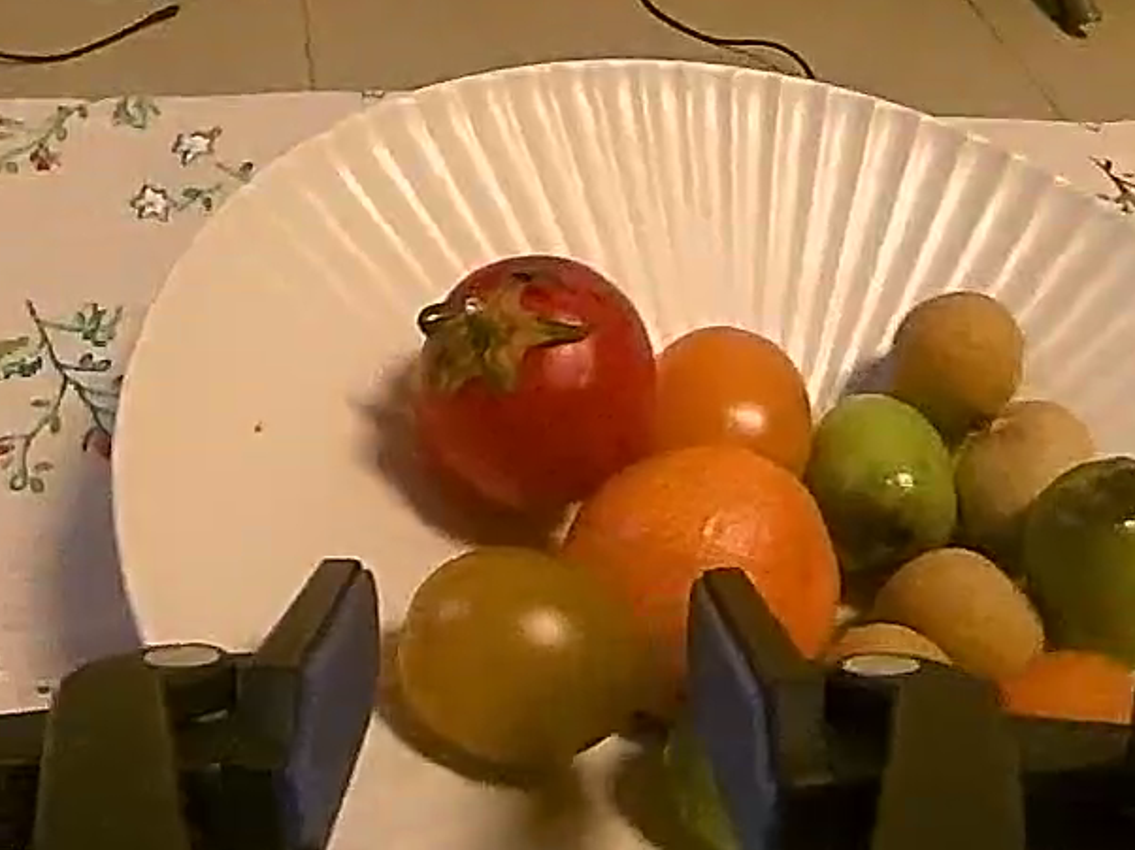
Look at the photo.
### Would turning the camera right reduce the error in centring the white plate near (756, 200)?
Yes

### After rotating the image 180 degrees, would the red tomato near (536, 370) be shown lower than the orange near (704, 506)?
Yes

